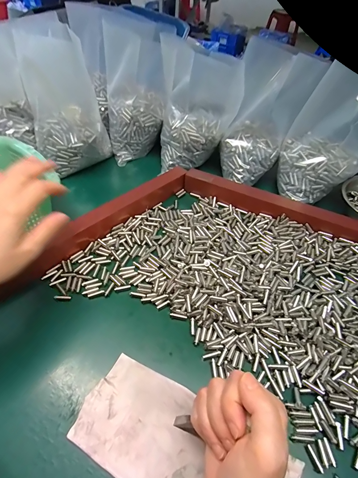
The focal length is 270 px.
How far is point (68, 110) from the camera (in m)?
0.41
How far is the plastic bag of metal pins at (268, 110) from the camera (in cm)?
45.7
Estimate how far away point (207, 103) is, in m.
0.44
